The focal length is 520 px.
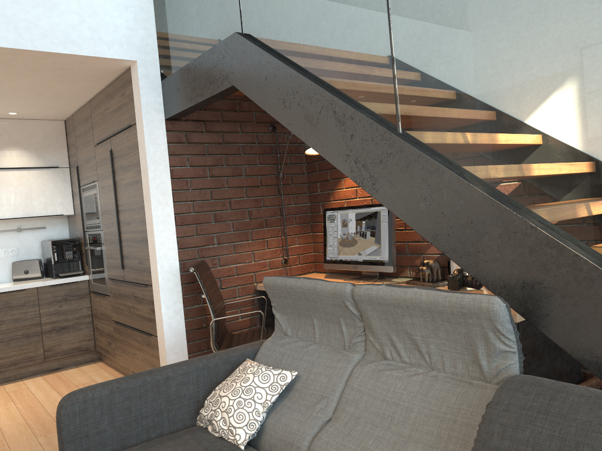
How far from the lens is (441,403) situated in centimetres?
164

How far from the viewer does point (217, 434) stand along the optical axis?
211 centimetres

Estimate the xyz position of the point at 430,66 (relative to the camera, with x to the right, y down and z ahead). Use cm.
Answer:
(46, -57, 185)

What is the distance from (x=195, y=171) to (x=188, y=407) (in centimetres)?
191

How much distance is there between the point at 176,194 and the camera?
3.67 metres

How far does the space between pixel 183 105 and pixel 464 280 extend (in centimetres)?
206

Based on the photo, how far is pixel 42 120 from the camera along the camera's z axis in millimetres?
5079

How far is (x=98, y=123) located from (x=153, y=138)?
3.42ft

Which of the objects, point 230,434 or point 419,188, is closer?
point 419,188

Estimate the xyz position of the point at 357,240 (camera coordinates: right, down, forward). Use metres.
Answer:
(0.40, 0.11, 3.70)

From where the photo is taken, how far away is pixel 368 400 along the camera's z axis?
1.85m

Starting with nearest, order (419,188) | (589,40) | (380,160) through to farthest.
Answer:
1. (589,40)
2. (419,188)
3. (380,160)

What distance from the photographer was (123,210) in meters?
4.03

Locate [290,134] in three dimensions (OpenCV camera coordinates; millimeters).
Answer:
(-85, -754, 4301)

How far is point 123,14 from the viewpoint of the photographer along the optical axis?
349 centimetres

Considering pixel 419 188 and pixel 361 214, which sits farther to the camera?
pixel 361 214

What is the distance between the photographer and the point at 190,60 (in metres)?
3.35

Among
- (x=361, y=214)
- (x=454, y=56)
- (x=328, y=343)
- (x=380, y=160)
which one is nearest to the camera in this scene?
(x=454, y=56)

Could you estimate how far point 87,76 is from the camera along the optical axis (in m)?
3.80

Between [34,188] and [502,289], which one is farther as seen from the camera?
[34,188]

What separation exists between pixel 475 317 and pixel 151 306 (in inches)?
107

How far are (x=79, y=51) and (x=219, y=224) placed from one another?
1466mm

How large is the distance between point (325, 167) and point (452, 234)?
8.03ft
